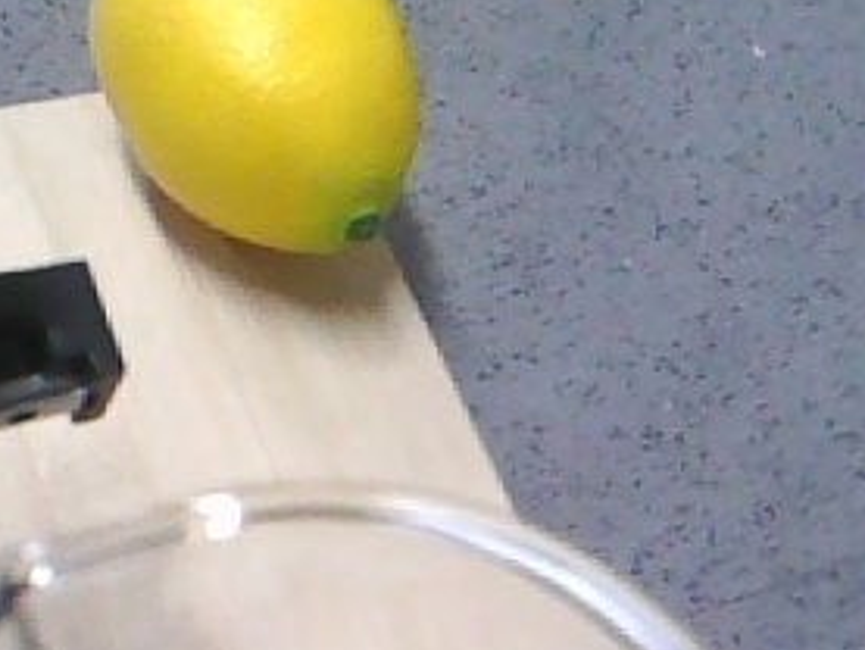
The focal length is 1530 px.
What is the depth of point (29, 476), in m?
0.32
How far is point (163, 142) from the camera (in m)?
0.32
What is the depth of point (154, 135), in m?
0.32
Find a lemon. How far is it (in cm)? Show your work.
Position in the image: (245, 29)
Edge pixels: (126, 130), (395, 12)
Apparent size = sqrt((395 - 126)**2 + (130 - 12)**2) = 294 px
True size ~ 6.2 cm
Distance from the camera = focal length * true size / apparent size = 1530 * 6.2 / 294 = 32.3 cm
